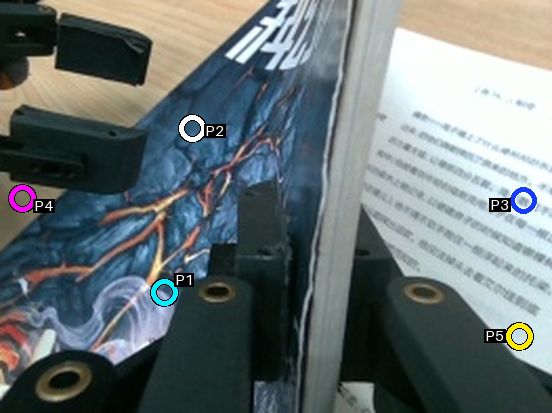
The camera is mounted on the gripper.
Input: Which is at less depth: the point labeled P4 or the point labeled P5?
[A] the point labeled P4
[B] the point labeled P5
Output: B
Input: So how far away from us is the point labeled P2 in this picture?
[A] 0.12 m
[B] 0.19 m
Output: B
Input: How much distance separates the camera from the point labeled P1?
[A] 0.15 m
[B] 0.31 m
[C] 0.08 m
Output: A
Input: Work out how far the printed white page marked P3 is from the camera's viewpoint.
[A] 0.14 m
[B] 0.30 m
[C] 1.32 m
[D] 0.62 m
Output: A
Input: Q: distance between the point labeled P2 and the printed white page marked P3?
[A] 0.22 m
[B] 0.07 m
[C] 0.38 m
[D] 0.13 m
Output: D
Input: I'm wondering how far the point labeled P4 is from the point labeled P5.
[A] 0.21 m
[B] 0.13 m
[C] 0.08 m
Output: A
